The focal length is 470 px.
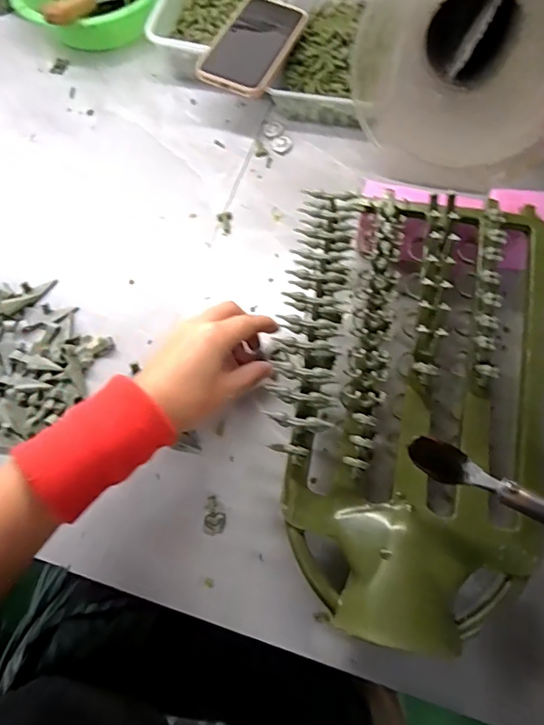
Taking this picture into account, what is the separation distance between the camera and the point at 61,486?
294mm

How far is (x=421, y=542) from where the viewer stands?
1.023 ft

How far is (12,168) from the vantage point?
0.549m

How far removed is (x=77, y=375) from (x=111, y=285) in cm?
10.2

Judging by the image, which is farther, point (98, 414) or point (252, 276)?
point (252, 276)

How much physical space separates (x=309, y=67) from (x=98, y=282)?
1.193 feet

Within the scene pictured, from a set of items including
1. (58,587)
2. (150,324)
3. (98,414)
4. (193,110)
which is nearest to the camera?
(98,414)

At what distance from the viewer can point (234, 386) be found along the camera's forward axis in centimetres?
37.5

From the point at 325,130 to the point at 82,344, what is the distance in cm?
37.1

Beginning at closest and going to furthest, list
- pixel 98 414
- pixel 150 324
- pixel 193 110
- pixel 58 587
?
pixel 98 414 → pixel 150 324 → pixel 58 587 → pixel 193 110

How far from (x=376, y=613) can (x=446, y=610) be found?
0.043 m

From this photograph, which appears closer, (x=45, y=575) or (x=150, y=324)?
(x=150, y=324)

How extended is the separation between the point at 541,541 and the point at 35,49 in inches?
32.20

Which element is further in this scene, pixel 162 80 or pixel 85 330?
pixel 162 80

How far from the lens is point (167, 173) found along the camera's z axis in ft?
1.751

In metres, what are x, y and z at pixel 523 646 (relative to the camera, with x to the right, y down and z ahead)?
(0.178, 0.200, 0.341)

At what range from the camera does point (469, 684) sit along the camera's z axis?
1.099ft

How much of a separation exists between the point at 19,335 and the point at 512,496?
439 millimetres

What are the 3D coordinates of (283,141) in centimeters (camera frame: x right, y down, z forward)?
(1.4, -26.0, 54.2)

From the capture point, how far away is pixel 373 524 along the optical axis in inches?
12.61

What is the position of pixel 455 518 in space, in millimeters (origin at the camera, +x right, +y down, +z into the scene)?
(125, 106, 325)

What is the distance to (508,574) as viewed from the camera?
315 mm

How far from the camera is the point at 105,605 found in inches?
20.30
